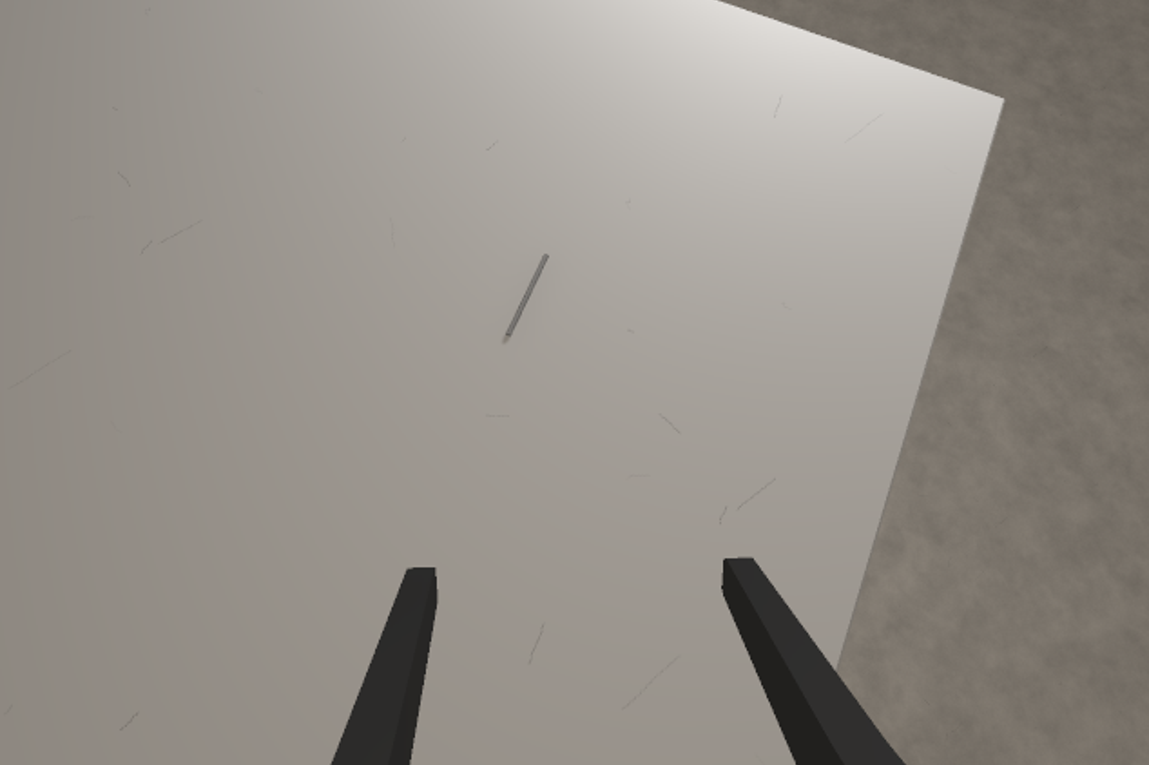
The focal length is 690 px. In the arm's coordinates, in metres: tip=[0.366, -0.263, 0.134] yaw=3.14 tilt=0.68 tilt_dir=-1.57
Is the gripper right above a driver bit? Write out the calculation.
Driver bit: at (528, 294)
Spot straight below the gripper: (553, 617)
Error right in the picture ≈ -0.008 m
Error up in the picture ≈ 0.181 m
Picture right, in the arm's axes = (cos(yaw), sin(yaw)) = (cos(3.14), sin(3.14)) = (-1.000, 0.002)
Picture up, in the arm's axes = (-sin(yaw), cos(yaw)) = (-0.002, -1.000)
Move = error right × picture right + error up × picture up = -0.008 × (-1.000, 0.002) + 0.181 × (-0.002, -1.000) = (0.008, -0.181) m
New position = tip + move = (0.366, -0.263) + (0.008, -0.181) = (0.374, -0.444) m
Distance to move = √(0.008² + (-0.181)²) = 0.181 m
Lined up (within 0.02 m)? 0.181 ≥ 0.02, so no
